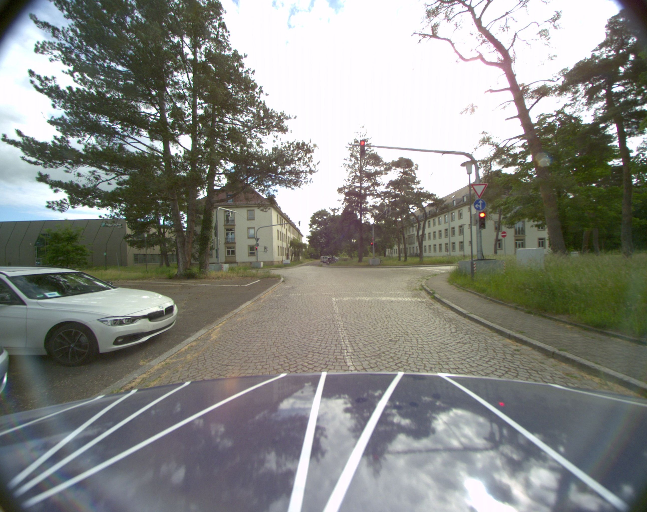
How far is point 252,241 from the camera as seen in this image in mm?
44331

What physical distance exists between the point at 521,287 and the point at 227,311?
894 cm

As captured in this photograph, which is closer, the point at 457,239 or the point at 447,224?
the point at 457,239

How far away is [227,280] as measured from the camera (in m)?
16.0

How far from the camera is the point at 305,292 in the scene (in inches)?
424

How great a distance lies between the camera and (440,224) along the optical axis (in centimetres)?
5875

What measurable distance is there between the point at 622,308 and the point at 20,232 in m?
76.6

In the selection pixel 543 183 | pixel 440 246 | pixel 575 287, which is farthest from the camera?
pixel 440 246

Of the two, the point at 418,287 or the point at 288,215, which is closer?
the point at 418,287

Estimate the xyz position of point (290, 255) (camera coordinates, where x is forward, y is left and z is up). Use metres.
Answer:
(65.09, 9.90, 0.80)

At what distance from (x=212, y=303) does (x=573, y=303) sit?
10348mm

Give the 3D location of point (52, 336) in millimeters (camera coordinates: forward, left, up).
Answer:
(3373, 4037, -1156)

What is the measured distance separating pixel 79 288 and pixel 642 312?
10340mm

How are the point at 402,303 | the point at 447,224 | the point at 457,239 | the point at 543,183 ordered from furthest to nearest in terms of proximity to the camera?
the point at 447,224 > the point at 457,239 > the point at 543,183 > the point at 402,303

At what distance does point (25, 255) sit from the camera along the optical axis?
4426 centimetres

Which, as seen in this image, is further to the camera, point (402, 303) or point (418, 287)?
point (418, 287)

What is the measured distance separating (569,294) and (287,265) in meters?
38.4

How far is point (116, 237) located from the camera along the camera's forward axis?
44.2m

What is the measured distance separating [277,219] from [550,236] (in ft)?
138

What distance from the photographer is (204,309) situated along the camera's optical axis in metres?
7.64

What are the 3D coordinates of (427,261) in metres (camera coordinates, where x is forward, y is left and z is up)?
(32.06, -14.47, -0.48)

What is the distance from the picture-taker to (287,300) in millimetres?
9043

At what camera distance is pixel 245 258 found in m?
44.4
